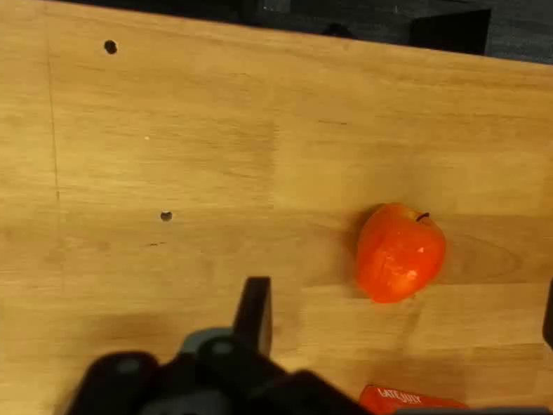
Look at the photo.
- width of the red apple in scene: 7.5 cm.
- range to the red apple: 42.3 cm.
